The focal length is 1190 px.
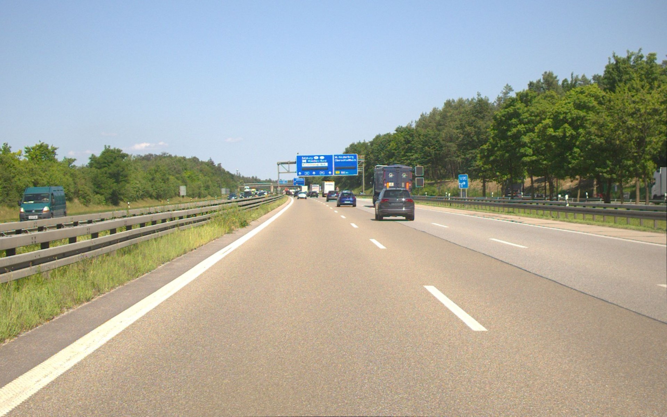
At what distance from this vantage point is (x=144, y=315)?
1402 centimetres

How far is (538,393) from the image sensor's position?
882 centimetres

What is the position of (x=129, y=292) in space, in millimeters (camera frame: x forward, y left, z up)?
(17057, 2889, -1249)

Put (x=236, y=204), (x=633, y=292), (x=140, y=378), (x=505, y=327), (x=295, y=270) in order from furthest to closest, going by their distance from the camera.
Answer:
(x=236, y=204)
(x=295, y=270)
(x=633, y=292)
(x=505, y=327)
(x=140, y=378)

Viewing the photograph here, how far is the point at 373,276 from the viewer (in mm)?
19919

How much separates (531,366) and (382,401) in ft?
6.85

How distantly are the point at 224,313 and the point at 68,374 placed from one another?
473cm

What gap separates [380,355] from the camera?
10755mm

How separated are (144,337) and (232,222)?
93.9 feet

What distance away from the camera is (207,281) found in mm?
18785

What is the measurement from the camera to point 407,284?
1859 centimetres

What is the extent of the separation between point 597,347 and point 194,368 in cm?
393

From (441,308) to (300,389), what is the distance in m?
6.15

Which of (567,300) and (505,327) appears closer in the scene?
(505,327)

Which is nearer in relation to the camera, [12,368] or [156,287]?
[12,368]

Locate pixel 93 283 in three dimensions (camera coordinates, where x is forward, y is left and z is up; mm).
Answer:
(16027, 3206, -1064)

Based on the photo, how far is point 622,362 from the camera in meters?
10.3

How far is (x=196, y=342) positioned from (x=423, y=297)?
536cm

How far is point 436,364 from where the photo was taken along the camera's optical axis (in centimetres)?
1029

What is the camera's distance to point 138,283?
1866 cm

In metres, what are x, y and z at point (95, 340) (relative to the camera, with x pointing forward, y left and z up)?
(11.73, 2.32, -1.33)

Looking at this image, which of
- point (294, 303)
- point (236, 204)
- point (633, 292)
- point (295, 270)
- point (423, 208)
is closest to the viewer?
point (294, 303)

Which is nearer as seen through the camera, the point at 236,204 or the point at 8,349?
the point at 8,349
